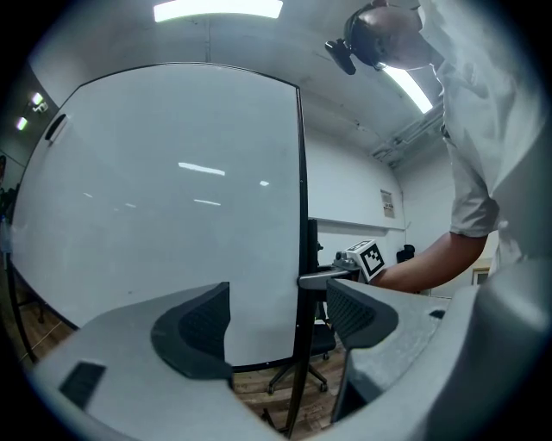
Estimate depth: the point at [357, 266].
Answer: Looks like 24.4 centimeters.
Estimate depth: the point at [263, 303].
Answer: Looks like 22.9 centimeters.
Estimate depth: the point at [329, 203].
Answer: Looks like 178.1 centimeters.
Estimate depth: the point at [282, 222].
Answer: Looks like 27.2 centimeters.
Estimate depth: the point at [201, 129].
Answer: Looks like 18.2 centimeters.
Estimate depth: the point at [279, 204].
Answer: Looks like 27.9 centimeters.
